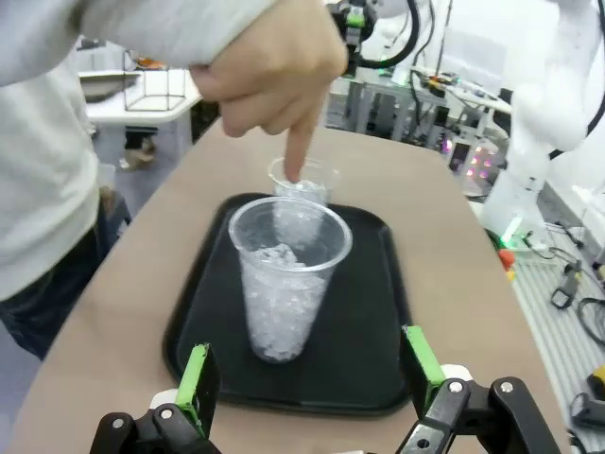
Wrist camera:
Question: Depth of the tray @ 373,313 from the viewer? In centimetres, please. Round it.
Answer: 40 cm.

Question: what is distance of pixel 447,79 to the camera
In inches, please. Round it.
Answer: 93 in.

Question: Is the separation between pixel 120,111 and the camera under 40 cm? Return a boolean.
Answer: False

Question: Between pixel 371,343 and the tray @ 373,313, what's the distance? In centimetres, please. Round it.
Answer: 4 cm.

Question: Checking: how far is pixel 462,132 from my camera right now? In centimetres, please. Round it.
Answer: 250 cm.

